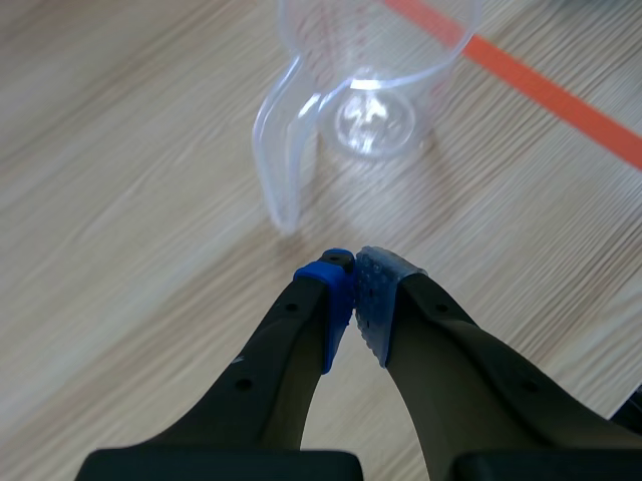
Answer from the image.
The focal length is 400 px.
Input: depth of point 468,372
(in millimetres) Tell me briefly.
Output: 73 millimetres.
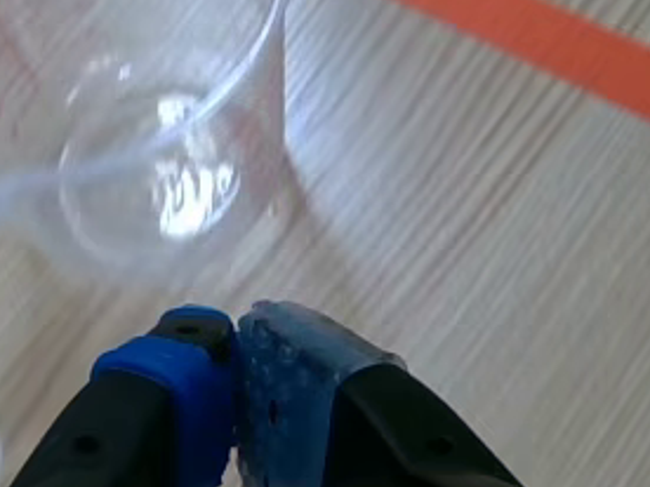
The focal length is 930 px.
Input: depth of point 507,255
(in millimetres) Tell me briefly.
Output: 241 millimetres.
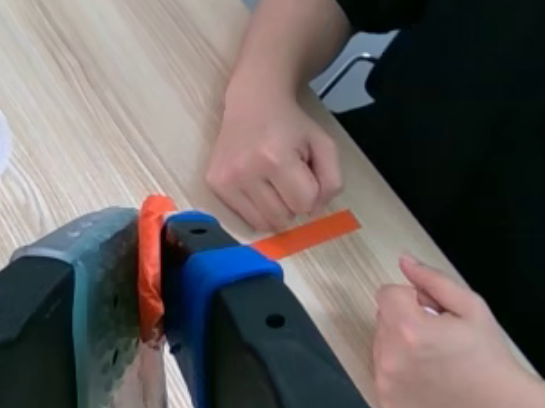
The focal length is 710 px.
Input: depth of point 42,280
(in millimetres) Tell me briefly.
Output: 94 millimetres.
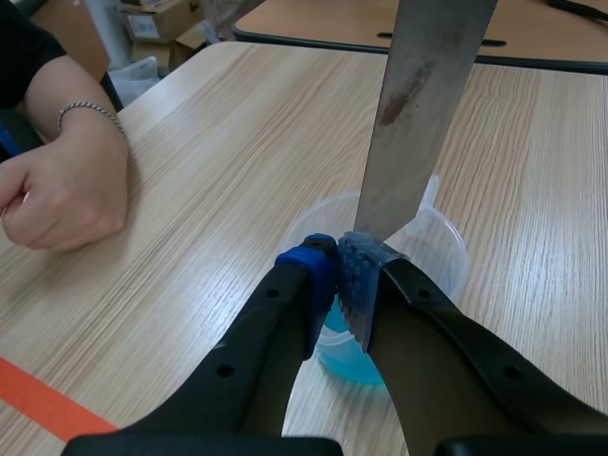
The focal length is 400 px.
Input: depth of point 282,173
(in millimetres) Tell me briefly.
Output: 391 millimetres.
